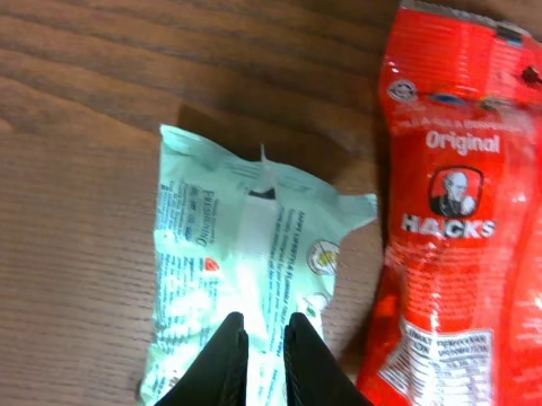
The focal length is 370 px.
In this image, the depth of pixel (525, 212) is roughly 12.4 cm.
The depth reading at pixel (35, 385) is 16.5 cm.
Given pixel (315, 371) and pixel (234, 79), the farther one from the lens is pixel (234, 79).
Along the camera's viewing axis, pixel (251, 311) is 13.3 cm out.
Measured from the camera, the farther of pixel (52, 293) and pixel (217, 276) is pixel (52, 293).
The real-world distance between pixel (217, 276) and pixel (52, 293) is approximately 8.3 cm.
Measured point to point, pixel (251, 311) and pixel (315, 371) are 7.1 cm apart.
